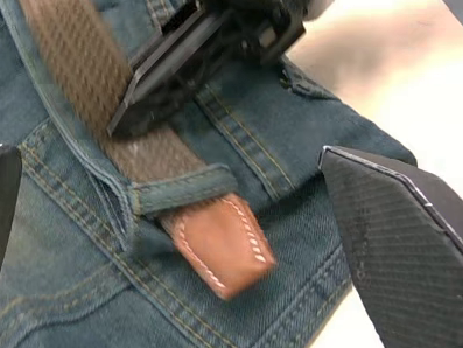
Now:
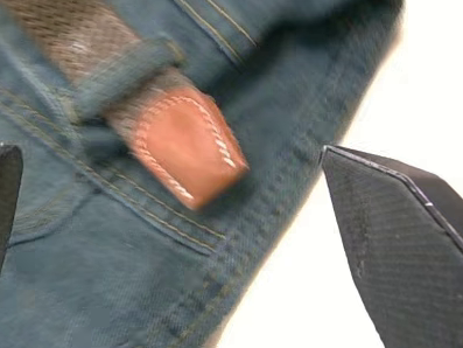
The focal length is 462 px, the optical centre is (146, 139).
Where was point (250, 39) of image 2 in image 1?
[289, 182]
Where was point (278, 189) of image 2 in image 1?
[298, 319]
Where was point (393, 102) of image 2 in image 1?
hidden
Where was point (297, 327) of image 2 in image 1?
out of view
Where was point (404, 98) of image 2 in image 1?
hidden
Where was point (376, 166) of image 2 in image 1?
on the gripper
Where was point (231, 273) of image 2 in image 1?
out of view
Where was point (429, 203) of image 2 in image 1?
on the gripper
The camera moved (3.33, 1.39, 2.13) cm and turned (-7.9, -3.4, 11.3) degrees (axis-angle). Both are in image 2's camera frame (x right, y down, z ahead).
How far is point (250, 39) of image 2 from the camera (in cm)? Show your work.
In image 1: (289, 182)
Lens distortion: small
With the camera's turn undone = (289, 182) rotated by (7.9, 3.4, -11.3) degrees = (319, 87)
Shift in x = 319 - 250 = 69 px
Pixels from centre = 319 - 146 = 173 px
Depth = (focal length * move right - pixels from centre * move ahead) / shift = (462 * 3.33 - 173 * 2.13) / 69 = (1538.46 - 368.49) / 69 = 1169.97 / 69 = 17.0 cm
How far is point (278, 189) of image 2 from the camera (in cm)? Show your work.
In image 1: (298, 319)
Lens distortion: small
With the camera's turn undone = (298, 319) rotated by (7.9, 3.4, -11.3) degrees = (348, 218)
Shift in x = 348 - 278 = 70 px
Pixels from centre = 348 - 146 = 202 px
Depth = (focal length * move right - pixels from centre * move ahead) / shift = (462 * 3.33 - 202 * 2.13) / 70 = (1538.46 - 430.26) / 70 = 1108.2 / 70 = 15.8 cm
